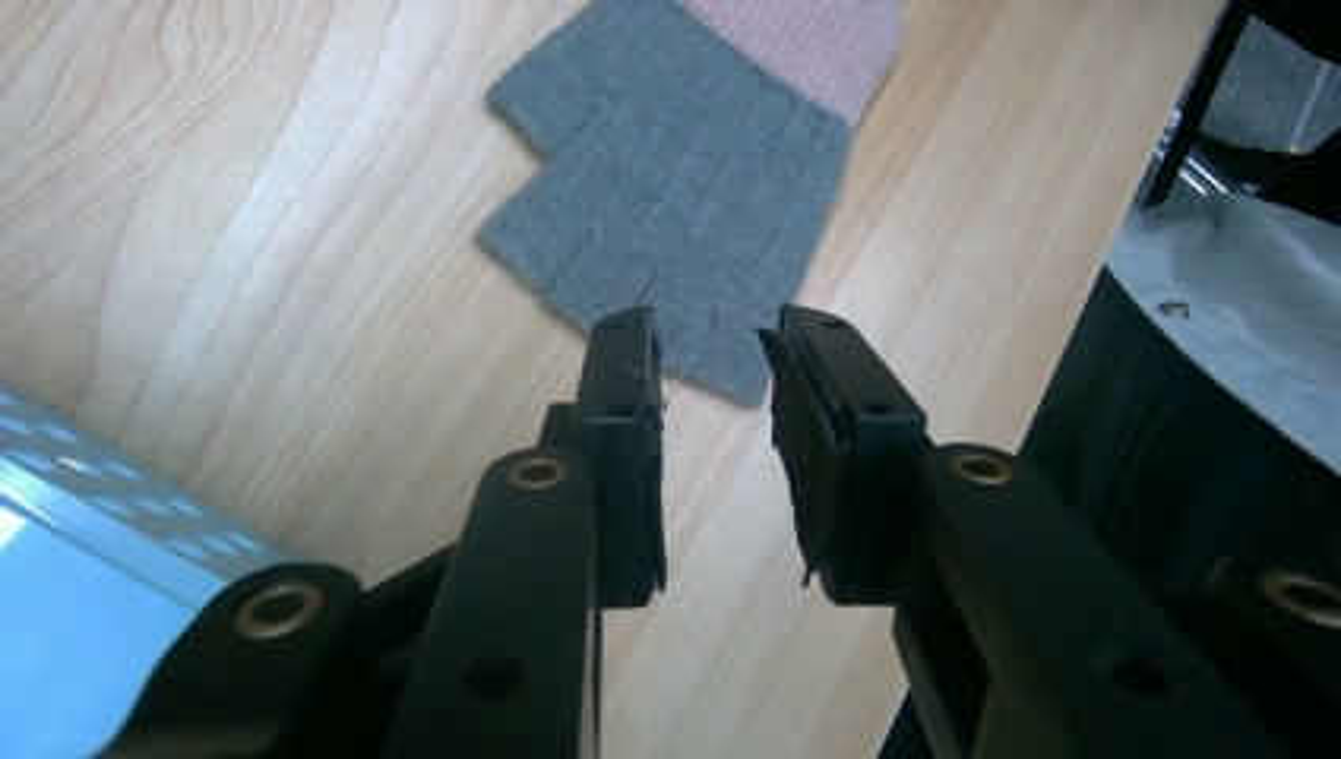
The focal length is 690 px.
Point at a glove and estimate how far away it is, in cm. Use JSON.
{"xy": [687, 102], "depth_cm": 21.5}
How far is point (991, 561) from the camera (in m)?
0.06
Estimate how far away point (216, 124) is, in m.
0.18
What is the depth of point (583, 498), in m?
0.07
